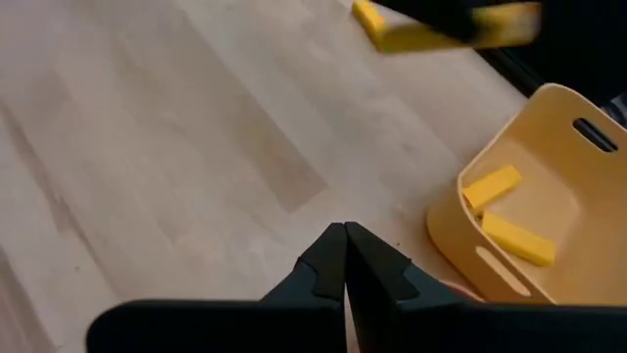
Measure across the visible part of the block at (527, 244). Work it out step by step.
Real size ≈ 7.5 cm
Opposite edges: (481, 223), (554, 257)
Size in the image = √((554 - 481)² + (257 - 223)²) = 81 px
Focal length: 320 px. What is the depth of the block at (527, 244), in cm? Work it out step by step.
Distance = focal length · real size / size in the image = 320 · 7.5 / 81 = 29.6 cm
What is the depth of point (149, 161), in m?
0.276
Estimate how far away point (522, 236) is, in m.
0.299
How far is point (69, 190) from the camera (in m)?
0.253
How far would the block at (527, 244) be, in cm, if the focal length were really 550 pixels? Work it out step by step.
Distance = focal length · real size / size in the image = 550 · 7.5 / 81 = 50.9 cm
